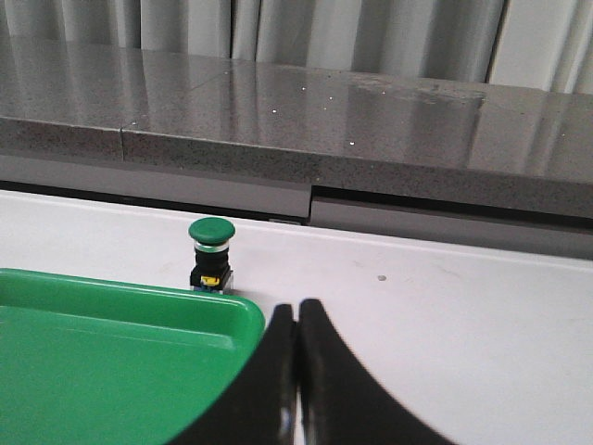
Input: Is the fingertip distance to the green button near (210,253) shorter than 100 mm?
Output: Nope
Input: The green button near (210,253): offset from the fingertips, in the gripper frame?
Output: Left 73 mm, then down 94 mm, then forward 243 mm
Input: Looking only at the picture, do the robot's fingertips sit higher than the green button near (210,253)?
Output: Nope
